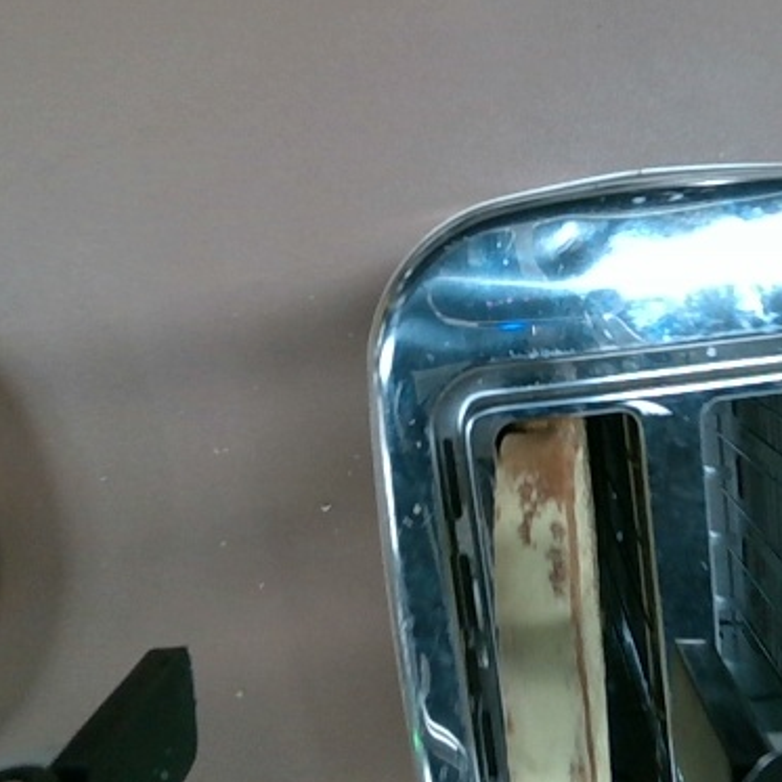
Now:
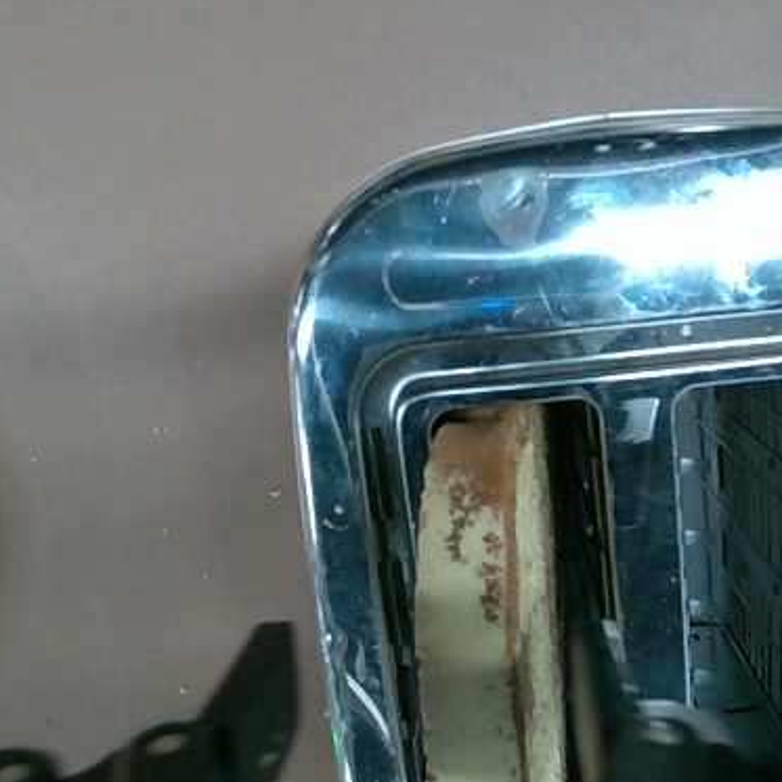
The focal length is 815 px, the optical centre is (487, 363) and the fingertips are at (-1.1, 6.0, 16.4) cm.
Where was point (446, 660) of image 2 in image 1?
[520, 628]
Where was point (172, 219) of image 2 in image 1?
[231, 256]
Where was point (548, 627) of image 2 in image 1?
[597, 611]
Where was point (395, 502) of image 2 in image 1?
[463, 502]
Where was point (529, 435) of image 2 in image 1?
[579, 442]
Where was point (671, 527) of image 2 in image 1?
[702, 521]
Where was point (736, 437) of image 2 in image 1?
[753, 446]
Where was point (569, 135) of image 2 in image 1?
[609, 188]
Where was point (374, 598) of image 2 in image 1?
[446, 585]
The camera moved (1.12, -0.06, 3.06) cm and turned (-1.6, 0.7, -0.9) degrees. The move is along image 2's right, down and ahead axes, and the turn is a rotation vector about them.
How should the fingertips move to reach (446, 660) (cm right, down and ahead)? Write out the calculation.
Match in image 1: (520, 628)
Lens distortion: small
With the camera's turn undone = (520, 628) rotated by (1.6, -0.7, 0.9) degrees = (506, 603)
Shift in x = 506 - 446 = 60 px
Pixels from centre = 506 - 487 = 19 px
Depth = (focal length * move right - pixels from centre * move ahead) / shift = (815 * 1.12 - 19 * 3.06) / 60 = (912.8 - 58.14) / 60 = 854.66 / 60 = 14.2 cm
Right of the camera = (x - centre x) * depth / focal length = (446 - 487) * 14.2 / 815 = -0.7 cm
Down from the camera = (y - centre y) * depth / focal length = (660 - 363) * 14.2 / 815 = 5.2 cm
From the fingertips = (right, down, depth) - fingertips = (-0.7, 5.2, 14.2) - (-1.1, 6.0, 16.4) = (0.4, -0.8, -2.2) cm
Is that point where the fingertips would close? maybe
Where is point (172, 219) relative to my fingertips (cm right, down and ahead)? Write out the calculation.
Match in image 1: (231, 256)
Lens distortion: small
With the camera's turn undone = (231, 256) rotated by (1.6, -0.7, 0.9) degrees = (221, 228)
Shift in x = 221 - 172 = 49 px
Pixels from centre = 221 - 487 = -266 px
Depth = (focal length * move right - pixels from centre * move ahead) / shift = (815 * 1.12 - (-266) * 3.06) / 49 = (912.8 - (-813.96)) / 49 = 1726.76 / 49 = 35.2 cm
Right of the camera = (x - centre x) * depth / focal length = (172 - 487) * 35.2 / 815 = -13.6 cm
Down from the camera = (y - centre y) * depth / focal length = (219 - 363) * 35.2 / 815 = -6.2 cm
From the fingertips = (right, down, depth) - fingertips = (-13.6, -6.2, 35.2) - (-1.1, 6.0, 16.4) = (-12.5, -12.2, 18.8) cm
Is that point where the fingertips would close? no
